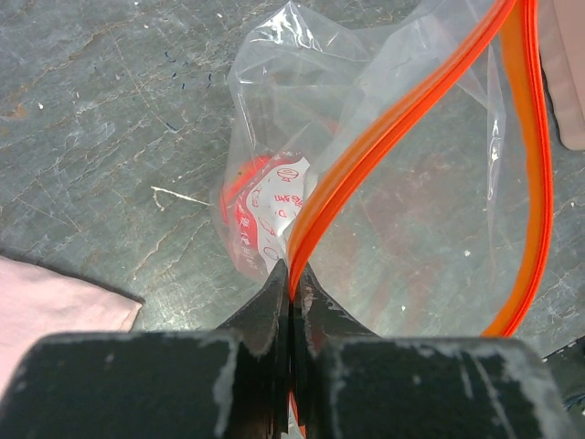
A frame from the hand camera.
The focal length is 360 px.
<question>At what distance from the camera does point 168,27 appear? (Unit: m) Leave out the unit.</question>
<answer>0.347</answer>
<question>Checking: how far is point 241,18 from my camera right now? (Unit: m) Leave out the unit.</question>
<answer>0.362</answer>
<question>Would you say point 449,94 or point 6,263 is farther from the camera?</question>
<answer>point 449,94</answer>
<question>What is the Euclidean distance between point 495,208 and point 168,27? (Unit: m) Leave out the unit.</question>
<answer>0.401</answer>
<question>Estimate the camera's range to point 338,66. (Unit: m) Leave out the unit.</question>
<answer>0.374</answer>
